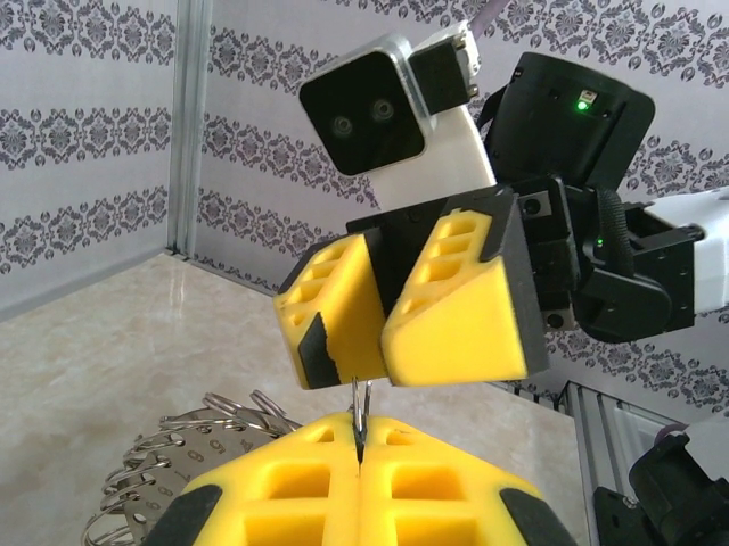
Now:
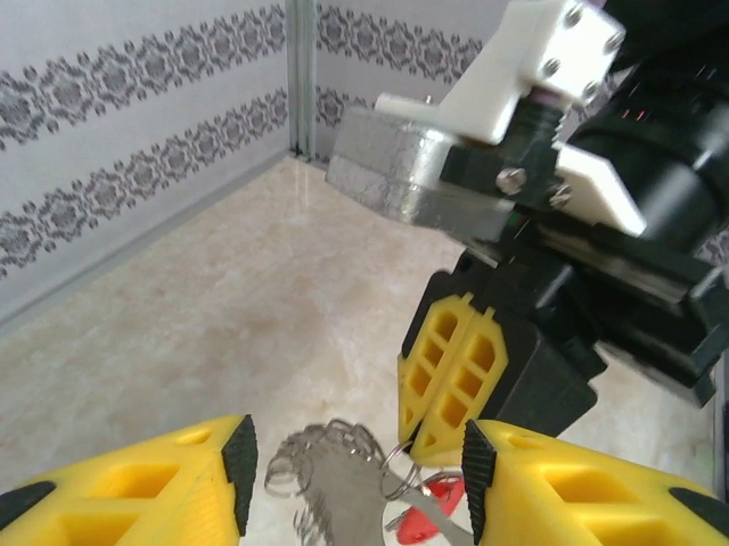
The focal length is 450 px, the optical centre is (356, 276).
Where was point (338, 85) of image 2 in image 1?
[222, 188]
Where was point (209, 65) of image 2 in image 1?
[80, 150]
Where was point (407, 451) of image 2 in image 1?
moved
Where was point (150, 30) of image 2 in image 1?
[14, 105]
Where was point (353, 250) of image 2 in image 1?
[225, 347]
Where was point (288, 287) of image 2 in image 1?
[143, 385]
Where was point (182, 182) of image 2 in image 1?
[29, 268]
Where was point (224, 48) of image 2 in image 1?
[101, 137]
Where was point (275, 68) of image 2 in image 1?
[156, 166]
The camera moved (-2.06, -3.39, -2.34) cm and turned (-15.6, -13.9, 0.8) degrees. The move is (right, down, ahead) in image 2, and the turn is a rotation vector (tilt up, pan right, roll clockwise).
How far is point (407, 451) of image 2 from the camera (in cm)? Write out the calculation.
In image 1: it moved, so can't triangulate
Estimated depth ~ 16.8 cm
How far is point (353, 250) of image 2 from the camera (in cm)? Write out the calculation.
In image 1: (225, 347)
Lens distortion: small
Without the rotation = (225, 347) rotated by (15.6, 13.9, -0.8) degrees = (339, 224)
Disparity in y = 224 - 250 = -26 px
Pixels from centre = 224 - 276 = -52 px
Depth = (focal length * move down - pixels from centre * move ahead) / disparity = (450 * (-3.39) - (-52) * (-2.34)) / (-26) = (-1525.5 - 121.68) / (-26) = -1647.18 / (-26) = 63.4 cm
